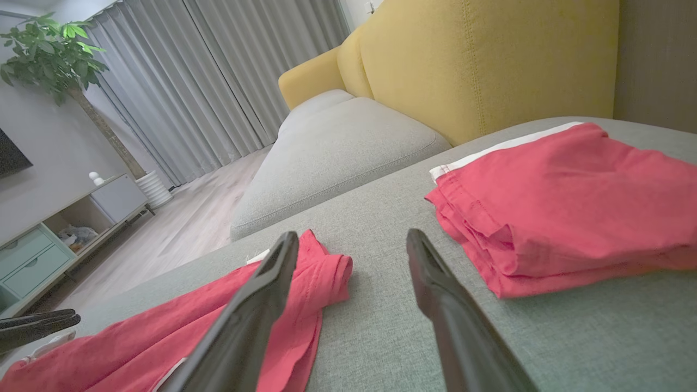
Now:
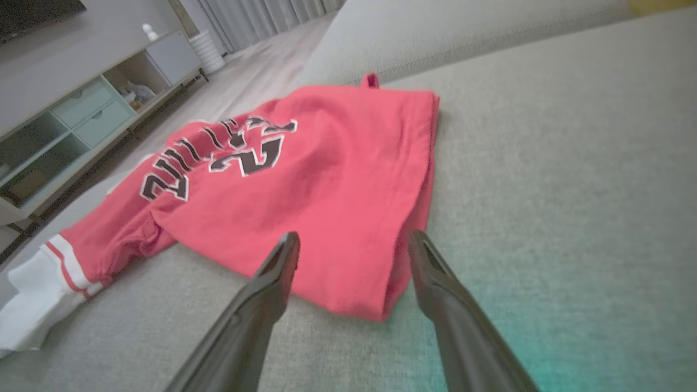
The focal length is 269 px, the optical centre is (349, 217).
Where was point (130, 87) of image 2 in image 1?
[71, 231]
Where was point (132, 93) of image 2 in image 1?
[72, 236]
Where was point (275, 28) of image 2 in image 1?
[219, 162]
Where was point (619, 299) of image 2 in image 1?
[365, 332]
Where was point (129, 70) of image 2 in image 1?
[72, 214]
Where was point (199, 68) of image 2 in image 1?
[145, 204]
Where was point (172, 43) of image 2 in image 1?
[118, 185]
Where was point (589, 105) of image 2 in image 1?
[378, 227]
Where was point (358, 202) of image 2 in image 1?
hidden
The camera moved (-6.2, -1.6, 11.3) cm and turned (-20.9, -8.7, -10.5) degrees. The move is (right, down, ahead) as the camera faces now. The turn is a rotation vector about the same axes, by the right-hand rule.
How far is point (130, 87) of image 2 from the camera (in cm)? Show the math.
In image 1: (71, 231)
Lens distortion: too large to triangulate
Estimated depth: about 206.1 cm
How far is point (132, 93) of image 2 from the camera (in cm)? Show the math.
In image 1: (72, 236)
Lens distortion: too large to triangulate
Estimated depth: about 202.8 cm
